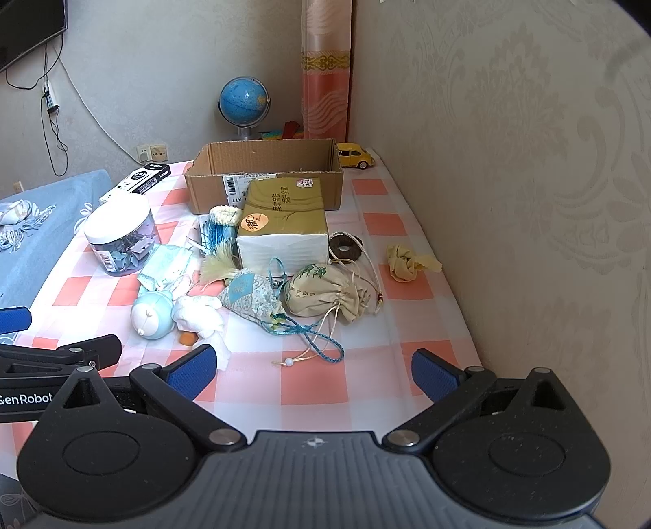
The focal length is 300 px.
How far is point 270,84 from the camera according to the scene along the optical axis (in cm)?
113.2

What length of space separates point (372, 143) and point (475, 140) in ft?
1.469

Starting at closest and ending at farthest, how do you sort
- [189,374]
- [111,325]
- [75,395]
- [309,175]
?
1. [75,395]
2. [189,374]
3. [111,325]
4. [309,175]

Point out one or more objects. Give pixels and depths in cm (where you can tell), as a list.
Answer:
- green tissue pack [285, 220]: 31.6 cm
- pouch cords [322, 346]
- yellow toy car [355, 156]: 53.9 cm

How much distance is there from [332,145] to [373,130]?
0.224 meters

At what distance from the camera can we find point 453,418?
61 millimetres

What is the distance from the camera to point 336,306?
0.285 metres

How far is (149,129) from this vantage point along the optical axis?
3.905 ft

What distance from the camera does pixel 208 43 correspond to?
37.64 inches

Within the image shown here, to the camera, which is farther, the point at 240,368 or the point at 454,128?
the point at 454,128

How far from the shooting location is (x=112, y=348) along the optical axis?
0.146 metres

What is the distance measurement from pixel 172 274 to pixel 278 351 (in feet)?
0.491

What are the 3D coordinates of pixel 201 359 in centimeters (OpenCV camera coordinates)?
(-4.7, 3.3, 11.5)

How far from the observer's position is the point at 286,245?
30.9 cm

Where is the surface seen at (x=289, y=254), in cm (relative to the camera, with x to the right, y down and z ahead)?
(-2.7, -2.5, 31.7)

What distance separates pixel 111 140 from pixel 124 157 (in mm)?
126

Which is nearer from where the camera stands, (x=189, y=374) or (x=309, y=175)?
(x=189, y=374)

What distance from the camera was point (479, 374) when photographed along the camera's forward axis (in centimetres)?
8.2
